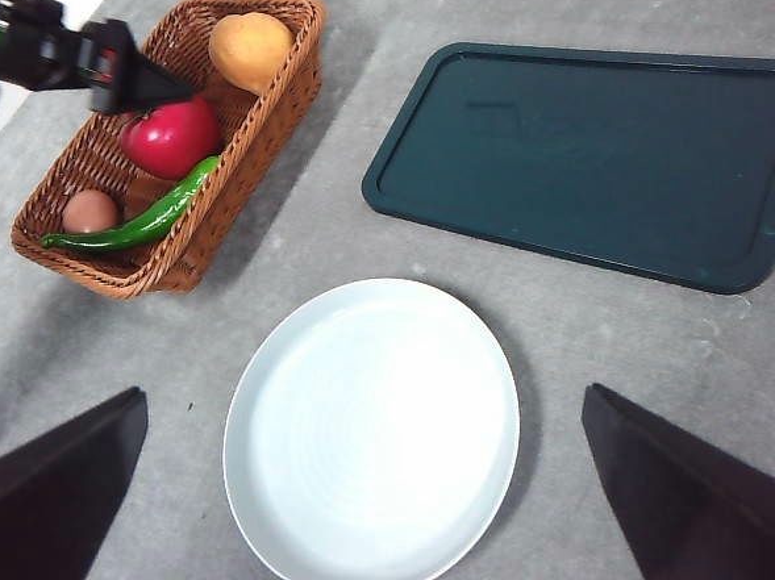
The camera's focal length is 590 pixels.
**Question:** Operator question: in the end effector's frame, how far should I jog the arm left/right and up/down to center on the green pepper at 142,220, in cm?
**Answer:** 18 cm to the left, 7 cm down

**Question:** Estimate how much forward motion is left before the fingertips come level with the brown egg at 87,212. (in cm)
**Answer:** 38 cm

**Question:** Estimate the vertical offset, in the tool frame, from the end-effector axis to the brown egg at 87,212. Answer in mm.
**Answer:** 70 mm down

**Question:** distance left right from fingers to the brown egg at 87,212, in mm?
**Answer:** 232 mm to the left

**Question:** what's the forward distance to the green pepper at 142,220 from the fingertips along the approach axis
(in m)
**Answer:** 0.35 m

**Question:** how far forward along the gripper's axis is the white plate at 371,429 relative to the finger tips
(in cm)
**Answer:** 19 cm

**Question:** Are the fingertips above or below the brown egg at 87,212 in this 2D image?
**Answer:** below

